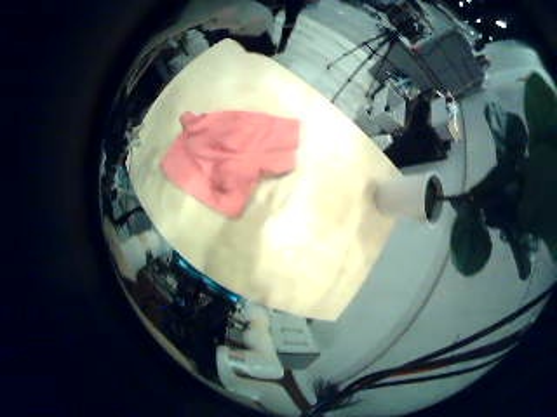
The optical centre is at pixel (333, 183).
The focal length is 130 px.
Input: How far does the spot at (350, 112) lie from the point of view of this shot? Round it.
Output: Approx. 142 centimetres
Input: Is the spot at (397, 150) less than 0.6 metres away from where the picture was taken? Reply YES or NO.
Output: NO
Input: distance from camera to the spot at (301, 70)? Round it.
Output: Approx. 120 centimetres
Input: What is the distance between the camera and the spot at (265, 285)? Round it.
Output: Approx. 33 centimetres
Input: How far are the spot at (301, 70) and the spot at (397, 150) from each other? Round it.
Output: Approx. 148 centimetres
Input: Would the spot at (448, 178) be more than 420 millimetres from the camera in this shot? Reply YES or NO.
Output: YES
